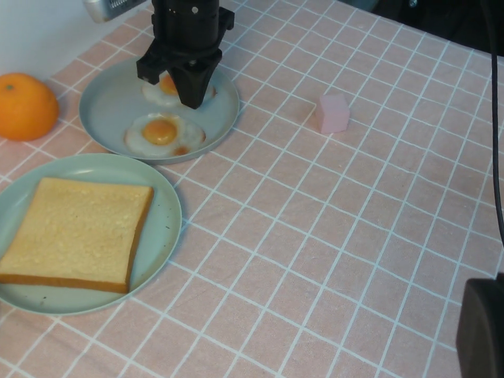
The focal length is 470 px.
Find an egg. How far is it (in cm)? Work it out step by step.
Pixel: (161, 135)
Edge pixels: (124, 137), (204, 132)
Span in pixels = √((204 - 124)² + (137 - 132)²) = 80 px
Real span ≈ 9.7 cm
Distance = focal length · real span / span in pixels = 470 · 9.7 / 80 = 57.0 cm
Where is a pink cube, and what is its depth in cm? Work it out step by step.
Pixel: (332, 111)
Edge pixels: (330, 94), (334, 132)
Span in pixels = √((334 - 330)² + (132 - 94)²) = 38 px
Real span ≈ 5.2 cm
Distance = focal length · real span / span in pixels = 470 · 5.2 / 38 = 64.3 cm
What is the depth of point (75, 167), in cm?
53.2
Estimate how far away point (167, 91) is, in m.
0.628
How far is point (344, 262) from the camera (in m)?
0.519
